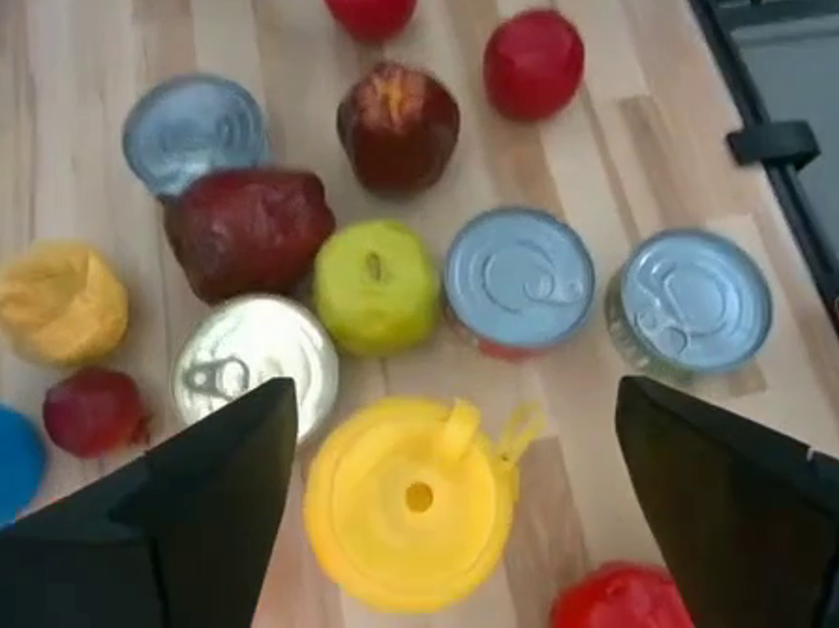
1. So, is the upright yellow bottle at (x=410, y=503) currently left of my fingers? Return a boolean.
True
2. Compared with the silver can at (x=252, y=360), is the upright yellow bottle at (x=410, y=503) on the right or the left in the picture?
right
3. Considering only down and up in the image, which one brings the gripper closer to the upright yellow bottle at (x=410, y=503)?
down
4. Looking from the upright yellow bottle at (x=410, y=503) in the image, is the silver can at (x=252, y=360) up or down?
up
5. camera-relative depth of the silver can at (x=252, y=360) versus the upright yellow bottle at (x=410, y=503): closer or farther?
farther
